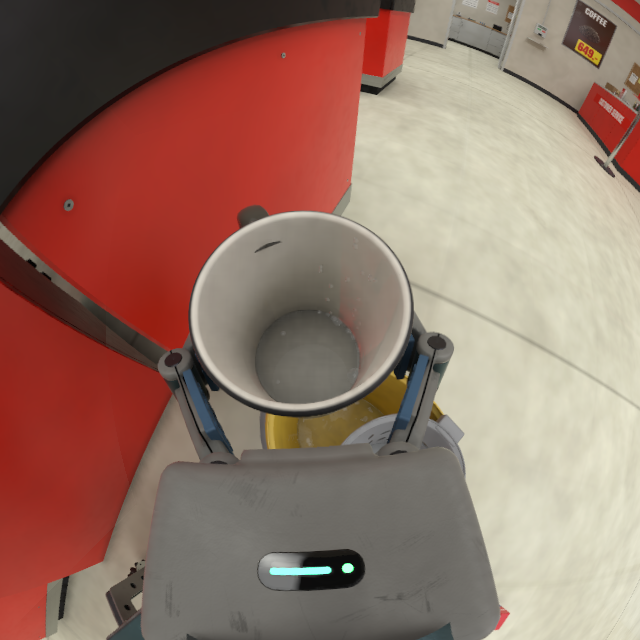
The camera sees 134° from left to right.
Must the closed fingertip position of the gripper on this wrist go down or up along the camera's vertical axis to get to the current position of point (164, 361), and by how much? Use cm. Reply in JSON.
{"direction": "down", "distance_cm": 1.8}

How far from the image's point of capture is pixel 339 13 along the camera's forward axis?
21.0cm

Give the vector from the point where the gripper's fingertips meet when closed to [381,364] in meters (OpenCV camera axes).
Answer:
(0.028, 0.016, -0.050)

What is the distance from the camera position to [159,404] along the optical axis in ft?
2.025

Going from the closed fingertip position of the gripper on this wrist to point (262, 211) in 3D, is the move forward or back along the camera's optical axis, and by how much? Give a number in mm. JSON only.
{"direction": "back", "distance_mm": 18}

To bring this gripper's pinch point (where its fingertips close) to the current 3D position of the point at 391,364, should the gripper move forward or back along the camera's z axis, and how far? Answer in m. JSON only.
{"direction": "back", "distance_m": 0.055}

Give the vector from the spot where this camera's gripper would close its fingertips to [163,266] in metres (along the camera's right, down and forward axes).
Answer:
(-0.148, -0.051, 0.101)

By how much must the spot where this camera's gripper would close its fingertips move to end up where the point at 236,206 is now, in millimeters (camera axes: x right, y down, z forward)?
(-96, -140, 174)

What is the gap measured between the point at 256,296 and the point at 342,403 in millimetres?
85

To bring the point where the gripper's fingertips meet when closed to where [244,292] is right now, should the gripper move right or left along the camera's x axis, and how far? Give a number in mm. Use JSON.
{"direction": "left", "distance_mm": 29}

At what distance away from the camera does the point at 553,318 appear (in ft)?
2.484

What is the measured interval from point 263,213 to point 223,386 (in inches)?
3.16

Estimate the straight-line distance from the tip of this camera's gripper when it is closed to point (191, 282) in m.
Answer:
0.215

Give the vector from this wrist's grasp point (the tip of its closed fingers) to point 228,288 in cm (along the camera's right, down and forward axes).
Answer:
(-3.2, -1.2, -2.2)

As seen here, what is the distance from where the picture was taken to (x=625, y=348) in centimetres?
69.8

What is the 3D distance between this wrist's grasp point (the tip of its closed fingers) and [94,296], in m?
0.179

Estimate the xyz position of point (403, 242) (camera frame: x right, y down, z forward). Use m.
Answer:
(0.281, -0.261, 0.864)

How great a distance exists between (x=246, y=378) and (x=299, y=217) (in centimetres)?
7.9

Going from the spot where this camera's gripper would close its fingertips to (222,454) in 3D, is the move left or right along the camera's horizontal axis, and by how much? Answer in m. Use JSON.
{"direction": "left", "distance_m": 0.019}

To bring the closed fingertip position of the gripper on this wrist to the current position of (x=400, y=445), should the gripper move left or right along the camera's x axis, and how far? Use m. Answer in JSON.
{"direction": "right", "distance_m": 0.030}
